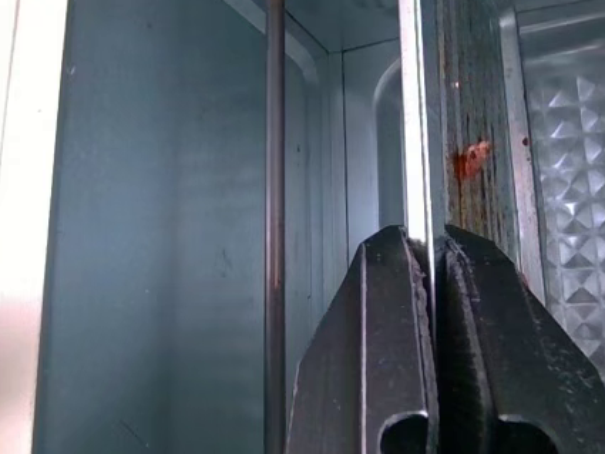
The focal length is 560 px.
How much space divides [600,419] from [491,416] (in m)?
0.012

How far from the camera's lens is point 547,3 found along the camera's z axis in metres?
0.234

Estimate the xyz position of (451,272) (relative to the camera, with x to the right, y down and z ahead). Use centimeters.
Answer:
(2.0, 0.6, 7.6)

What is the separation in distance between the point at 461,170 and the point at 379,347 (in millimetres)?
55

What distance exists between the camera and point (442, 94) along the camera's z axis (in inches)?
3.96

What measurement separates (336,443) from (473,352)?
1.8 cm

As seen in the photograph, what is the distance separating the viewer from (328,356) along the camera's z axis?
0.226 feet

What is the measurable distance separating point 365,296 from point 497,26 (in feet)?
0.639

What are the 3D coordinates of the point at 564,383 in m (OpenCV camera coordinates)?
(0.029, 0.017, 0.061)

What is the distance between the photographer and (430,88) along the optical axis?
95 millimetres

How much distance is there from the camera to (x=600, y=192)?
0.241 meters

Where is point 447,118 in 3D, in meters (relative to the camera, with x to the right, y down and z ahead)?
(0.027, -0.020, 0.104)

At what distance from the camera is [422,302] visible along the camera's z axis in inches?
2.85

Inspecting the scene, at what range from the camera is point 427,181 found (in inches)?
3.40

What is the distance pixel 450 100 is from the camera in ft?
0.357

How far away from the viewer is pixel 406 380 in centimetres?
6.3
